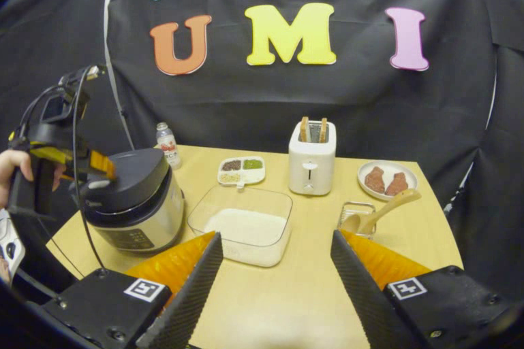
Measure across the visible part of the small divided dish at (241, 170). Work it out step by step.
Actual span ~ 16.3 cm
Edges: (217, 173), (266, 170)
Span in the image = sqrt((266 - 217)**2 + (173 - 170)**2) = 49 px
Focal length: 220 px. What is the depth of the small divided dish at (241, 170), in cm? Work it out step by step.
Distance from the camera = focal length * actual span / span in the image = 220 * 16.3 / 49 = 73.2 cm
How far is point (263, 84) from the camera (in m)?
0.84
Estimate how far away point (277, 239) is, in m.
0.46
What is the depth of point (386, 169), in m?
0.68
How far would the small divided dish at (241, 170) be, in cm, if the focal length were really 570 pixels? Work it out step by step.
Distance from the camera = focal length * actual span / span in the image = 570 * 16.3 / 49 = 189.6 cm
